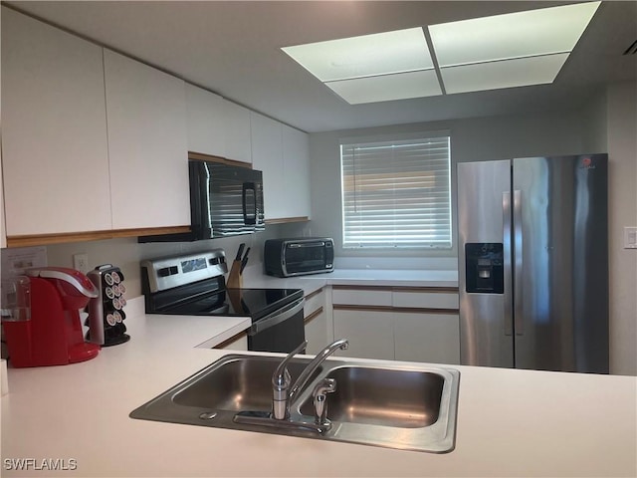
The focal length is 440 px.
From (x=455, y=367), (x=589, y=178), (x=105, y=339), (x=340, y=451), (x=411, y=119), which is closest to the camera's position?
(x=340, y=451)

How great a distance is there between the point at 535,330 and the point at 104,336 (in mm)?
2278

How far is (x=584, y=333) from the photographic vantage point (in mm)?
2510

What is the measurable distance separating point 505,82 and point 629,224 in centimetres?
109

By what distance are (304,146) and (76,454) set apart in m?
3.14

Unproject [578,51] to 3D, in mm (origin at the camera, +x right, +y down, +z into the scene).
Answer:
(1166, -841, 1968)

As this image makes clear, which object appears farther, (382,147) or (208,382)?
(382,147)

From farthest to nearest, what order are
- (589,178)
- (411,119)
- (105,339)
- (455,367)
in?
1. (411,119)
2. (589,178)
3. (105,339)
4. (455,367)

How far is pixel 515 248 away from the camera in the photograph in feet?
8.41

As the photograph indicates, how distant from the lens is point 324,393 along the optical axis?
1095 millimetres

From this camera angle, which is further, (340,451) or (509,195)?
(509,195)

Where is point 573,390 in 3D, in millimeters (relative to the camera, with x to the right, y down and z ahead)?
(665, 395, 1144)

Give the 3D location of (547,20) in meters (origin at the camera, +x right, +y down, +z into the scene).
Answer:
(0.89, -0.84, 1.69)

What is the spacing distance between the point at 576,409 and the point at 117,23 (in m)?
1.81

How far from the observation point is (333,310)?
129 inches

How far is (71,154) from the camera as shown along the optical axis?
1.52 meters

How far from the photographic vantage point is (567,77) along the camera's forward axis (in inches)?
93.3

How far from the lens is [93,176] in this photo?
161 centimetres

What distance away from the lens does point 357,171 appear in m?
3.79

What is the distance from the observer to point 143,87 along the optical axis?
1.87 meters

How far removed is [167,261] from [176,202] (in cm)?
47

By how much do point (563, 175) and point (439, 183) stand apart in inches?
45.6

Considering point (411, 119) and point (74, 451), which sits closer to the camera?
point (74, 451)
